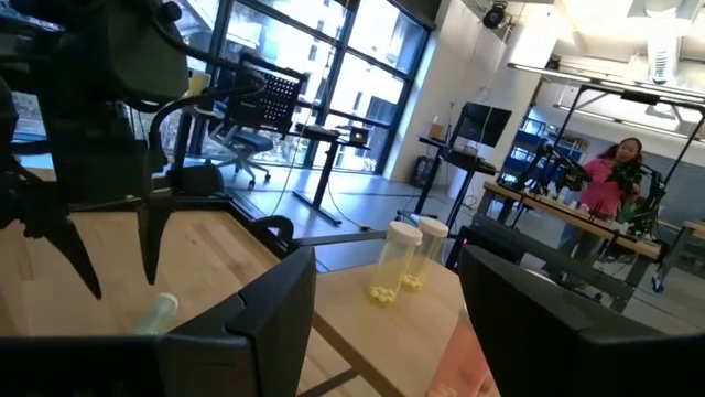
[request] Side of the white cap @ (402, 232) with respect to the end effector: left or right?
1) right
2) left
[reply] 1
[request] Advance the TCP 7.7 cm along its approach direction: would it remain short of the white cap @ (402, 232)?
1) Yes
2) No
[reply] 1
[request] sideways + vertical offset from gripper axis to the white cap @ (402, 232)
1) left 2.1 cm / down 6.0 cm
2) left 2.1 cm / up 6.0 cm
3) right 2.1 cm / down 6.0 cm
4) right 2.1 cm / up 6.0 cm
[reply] 3
